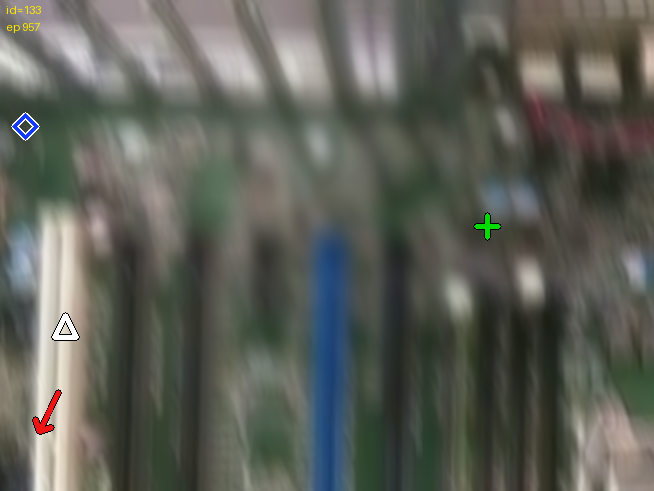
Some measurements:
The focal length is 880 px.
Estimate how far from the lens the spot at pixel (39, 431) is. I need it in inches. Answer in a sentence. Seen from the camera, the spot at pixel (39, 431) lies at a depth of 10.7 inches.
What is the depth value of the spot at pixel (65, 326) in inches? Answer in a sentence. Seen from the camera, the spot at pixel (65, 326) lies at a depth of 10.9 inches.
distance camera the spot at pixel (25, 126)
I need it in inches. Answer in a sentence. Measured from the camera, the spot at pixel (25, 126) is 11.8 inches away.
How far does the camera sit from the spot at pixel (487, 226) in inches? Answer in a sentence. The spot at pixel (487, 226) appears at a camera distance of 11.2 inches.
